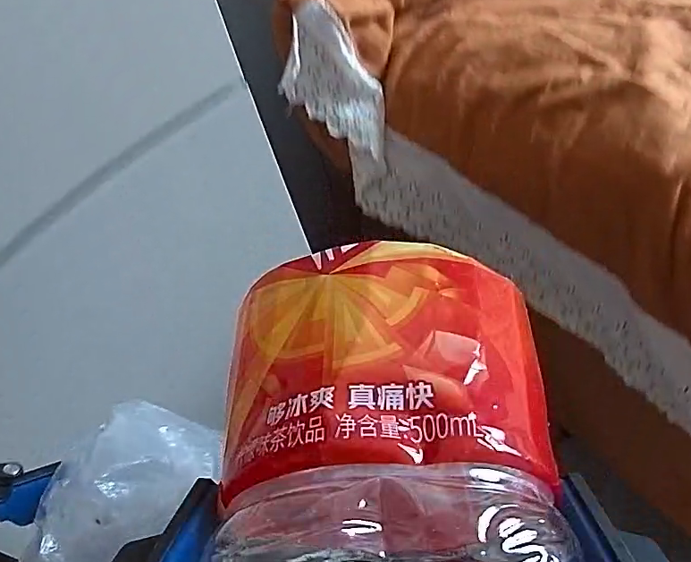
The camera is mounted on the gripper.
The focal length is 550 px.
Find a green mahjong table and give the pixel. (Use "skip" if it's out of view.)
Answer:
skip
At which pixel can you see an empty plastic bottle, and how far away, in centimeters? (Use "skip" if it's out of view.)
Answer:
(x=391, y=480), 8.1 centimeters
